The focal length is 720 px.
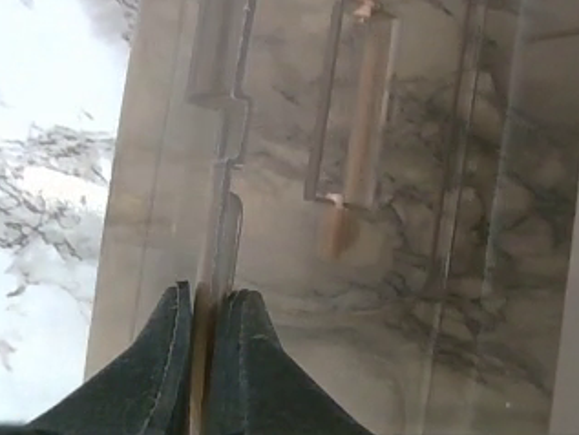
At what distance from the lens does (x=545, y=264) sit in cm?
37.4

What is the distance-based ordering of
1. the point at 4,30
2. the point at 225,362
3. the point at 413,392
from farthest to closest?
the point at 413,392, the point at 4,30, the point at 225,362

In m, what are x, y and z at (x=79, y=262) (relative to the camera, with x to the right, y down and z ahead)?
(-0.100, 0.021, 0.336)

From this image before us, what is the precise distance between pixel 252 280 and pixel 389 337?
0.075m

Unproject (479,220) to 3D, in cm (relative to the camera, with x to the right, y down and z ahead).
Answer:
(9.6, 0.1, 36.9)

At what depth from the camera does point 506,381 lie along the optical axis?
37.1 cm

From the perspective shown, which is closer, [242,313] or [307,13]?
[242,313]

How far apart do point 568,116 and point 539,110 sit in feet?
0.053

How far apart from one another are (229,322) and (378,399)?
0.256 meters

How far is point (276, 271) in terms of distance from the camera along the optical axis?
352 millimetres

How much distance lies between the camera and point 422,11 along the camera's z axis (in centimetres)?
36.5

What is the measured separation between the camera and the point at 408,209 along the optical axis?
14.29 inches

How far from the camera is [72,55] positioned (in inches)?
13.22

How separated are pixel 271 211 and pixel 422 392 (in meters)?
0.119

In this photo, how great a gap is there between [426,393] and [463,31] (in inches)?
7.24

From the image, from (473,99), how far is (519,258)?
0.084 m

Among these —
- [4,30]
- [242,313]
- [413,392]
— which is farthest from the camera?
[413,392]

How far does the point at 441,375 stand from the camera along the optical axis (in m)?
0.365

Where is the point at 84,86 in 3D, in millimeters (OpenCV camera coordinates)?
(-98, -62, 337)

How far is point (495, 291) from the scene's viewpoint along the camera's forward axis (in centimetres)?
37.0

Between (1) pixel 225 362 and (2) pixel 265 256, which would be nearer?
(1) pixel 225 362

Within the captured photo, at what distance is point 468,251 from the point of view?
1.207 ft

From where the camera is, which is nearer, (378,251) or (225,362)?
(225,362)
